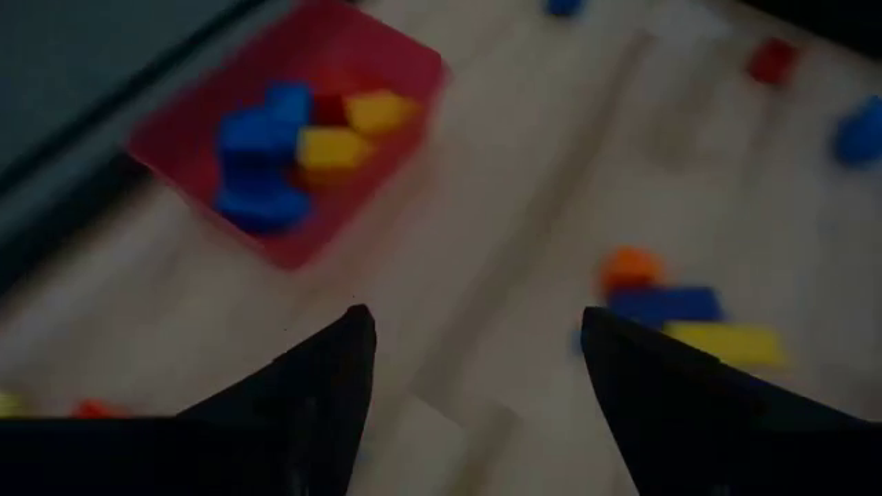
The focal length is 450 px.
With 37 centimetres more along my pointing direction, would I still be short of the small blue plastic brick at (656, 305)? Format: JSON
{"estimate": false}
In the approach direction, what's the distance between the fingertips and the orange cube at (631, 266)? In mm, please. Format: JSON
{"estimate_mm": 180}
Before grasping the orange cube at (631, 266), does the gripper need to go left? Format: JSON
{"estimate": false}
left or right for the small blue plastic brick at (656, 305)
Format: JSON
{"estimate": "right"}
